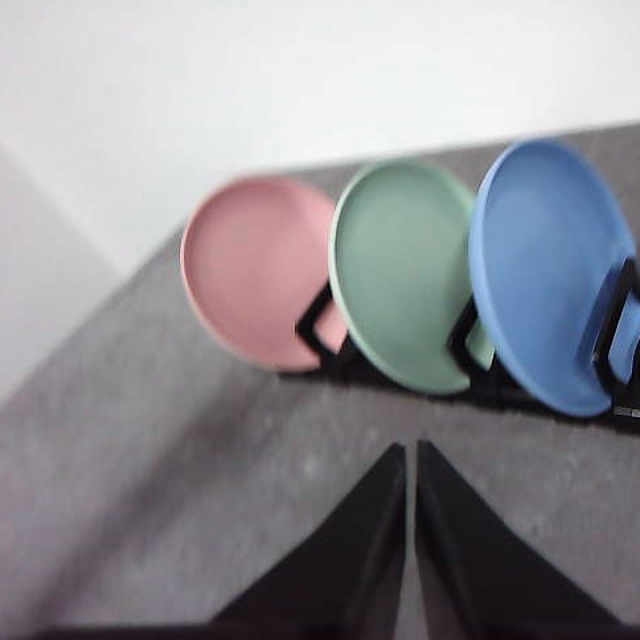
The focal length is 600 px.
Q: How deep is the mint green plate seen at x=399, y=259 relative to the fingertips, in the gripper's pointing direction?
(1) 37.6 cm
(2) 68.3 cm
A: (1) 37.6 cm
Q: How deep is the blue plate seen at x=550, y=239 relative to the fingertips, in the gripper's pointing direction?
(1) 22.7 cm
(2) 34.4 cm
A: (2) 34.4 cm
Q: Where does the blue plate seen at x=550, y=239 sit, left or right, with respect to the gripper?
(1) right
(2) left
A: (1) right
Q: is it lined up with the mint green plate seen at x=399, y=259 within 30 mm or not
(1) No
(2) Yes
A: (1) No
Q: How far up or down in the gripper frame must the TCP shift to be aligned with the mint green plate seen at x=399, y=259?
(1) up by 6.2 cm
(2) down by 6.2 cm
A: (2) down by 6.2 cm
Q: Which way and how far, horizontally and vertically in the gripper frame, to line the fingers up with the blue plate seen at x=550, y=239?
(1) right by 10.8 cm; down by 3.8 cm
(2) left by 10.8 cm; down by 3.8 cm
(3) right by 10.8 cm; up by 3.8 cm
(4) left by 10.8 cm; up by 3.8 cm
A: (1) right by 10.8 cm; down by 3.8 cm
